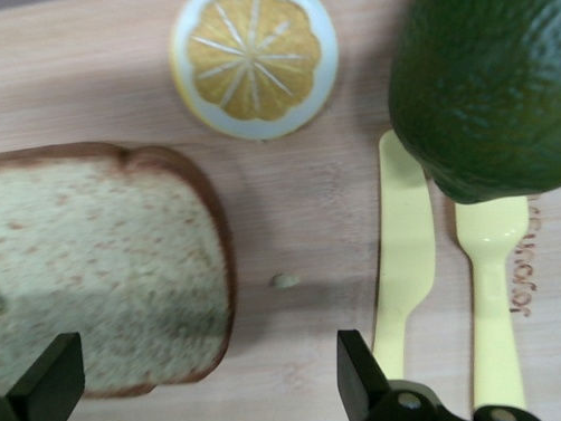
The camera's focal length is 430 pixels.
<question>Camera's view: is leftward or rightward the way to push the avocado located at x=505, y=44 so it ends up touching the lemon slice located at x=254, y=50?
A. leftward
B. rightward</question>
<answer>A.</answer>
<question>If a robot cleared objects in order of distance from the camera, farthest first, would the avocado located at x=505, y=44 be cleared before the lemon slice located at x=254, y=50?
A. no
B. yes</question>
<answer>A.</answer>
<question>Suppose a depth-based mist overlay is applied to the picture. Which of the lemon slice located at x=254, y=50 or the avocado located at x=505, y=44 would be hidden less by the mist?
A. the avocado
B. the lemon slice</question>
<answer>A.</answer>
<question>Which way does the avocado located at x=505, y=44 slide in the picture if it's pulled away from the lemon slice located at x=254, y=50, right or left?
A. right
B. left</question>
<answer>A.</answer>
